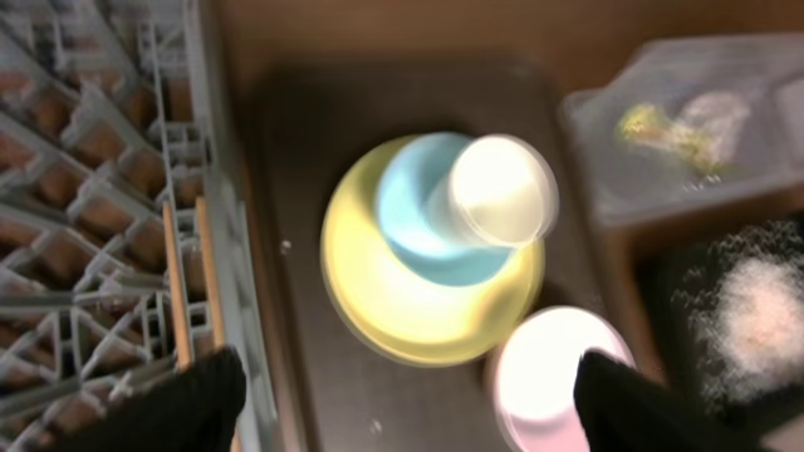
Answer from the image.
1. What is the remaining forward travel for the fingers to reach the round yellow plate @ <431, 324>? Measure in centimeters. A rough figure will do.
about 20 cm
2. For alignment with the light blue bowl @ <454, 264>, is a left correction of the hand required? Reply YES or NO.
NO
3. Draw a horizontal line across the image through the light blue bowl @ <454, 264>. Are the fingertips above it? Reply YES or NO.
NO
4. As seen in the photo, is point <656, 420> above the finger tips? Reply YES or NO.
NO
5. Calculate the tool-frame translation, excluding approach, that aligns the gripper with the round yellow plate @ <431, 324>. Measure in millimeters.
right 22 mm, down 149 mm
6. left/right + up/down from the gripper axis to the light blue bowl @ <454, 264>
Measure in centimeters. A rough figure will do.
right 4 cm, down 11 cm
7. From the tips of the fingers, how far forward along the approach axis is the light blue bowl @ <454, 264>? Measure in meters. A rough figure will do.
about 0.22 m
